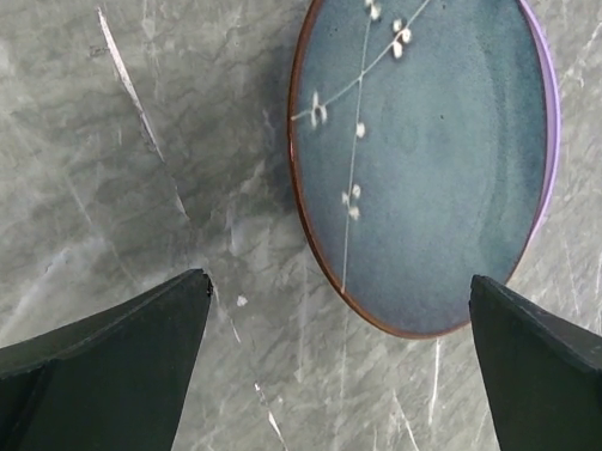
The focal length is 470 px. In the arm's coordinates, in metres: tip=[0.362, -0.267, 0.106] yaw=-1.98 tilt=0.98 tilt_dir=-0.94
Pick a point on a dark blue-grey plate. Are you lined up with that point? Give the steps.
Dark blue-grey plate: pixel (419, 132)
Where the gripper would land if it went straight down: (229, 251)
Error right in the picture ≈ 0.098 m
Error up in the picture ≈ 0.062 m
Picture right, in the arm's axes = (cos(yaw), sin(yaw)) = (cos(-1.98), sin(-1.98)) = (-0.398, -0.917)
Picture up, in the arm's axes = (-sin(yaw), cos(yaw)) = (0.917, -0.398)
Move = error right * picture right + error up * picture up = 0.098 * (-0.398, -0.917) + 0.062 * (0.917, -0.398) = (0.018, -0.115) m
New position = tip + move = (0.362, -0.267) + (0.018, -0.115) = (0.380, -0.382) m
Distance to move = sqrt(0.018^2 + (-0.115)^2) = 0.116 m
Lined up (within 0.02 m)? 0.116 >= 0.02, so no
